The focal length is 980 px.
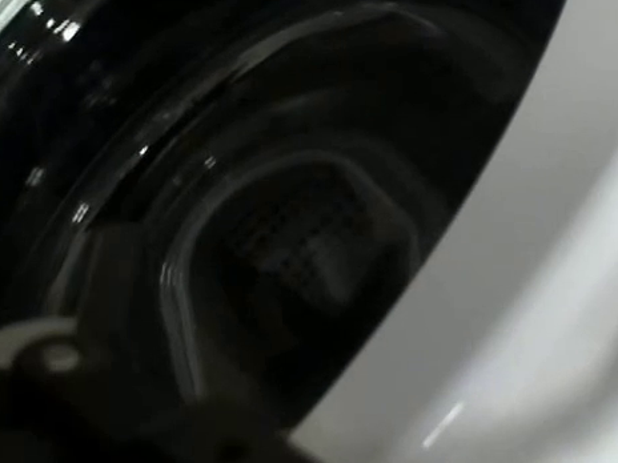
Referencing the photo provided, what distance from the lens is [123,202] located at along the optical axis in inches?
16.09

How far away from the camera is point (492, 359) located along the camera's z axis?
0.149 meters

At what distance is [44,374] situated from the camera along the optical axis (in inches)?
4.35

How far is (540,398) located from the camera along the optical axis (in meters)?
0.154

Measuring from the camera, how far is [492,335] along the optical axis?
0.150 m

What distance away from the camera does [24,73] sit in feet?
1.444

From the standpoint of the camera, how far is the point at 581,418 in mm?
158

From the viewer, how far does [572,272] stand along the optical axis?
5.97 inches
